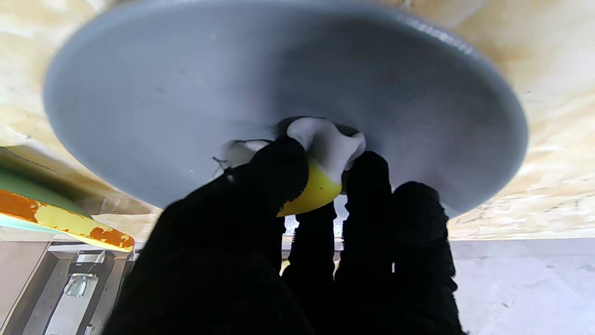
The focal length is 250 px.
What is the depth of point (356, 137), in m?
0.102
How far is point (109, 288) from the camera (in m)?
0.408
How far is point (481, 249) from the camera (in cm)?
29.4
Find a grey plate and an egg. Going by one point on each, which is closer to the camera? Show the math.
Grey plate: pixel (139, 93), depth ~ 7.8 cm
Egg: pixel (320, 163), depth ~ 11.4 cm
Compare the depths: 7.8 < 11.4
Closer: grey plate
